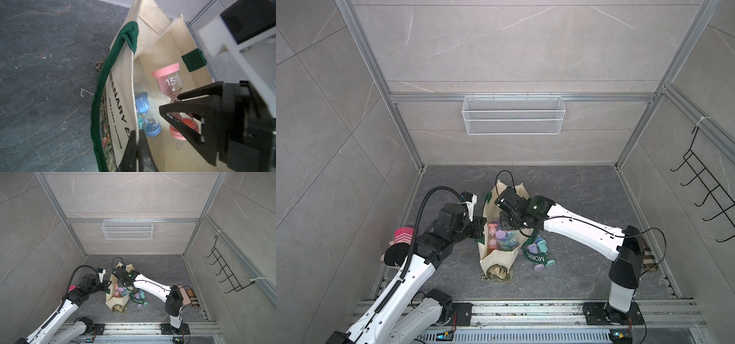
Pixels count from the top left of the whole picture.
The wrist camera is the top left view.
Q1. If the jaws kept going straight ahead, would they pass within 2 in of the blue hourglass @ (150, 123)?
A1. no

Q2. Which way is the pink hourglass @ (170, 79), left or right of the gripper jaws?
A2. right

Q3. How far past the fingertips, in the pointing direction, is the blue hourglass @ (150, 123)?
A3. approximately 12.2 cm

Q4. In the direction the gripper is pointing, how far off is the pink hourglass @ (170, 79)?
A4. approximately 7.0 cm

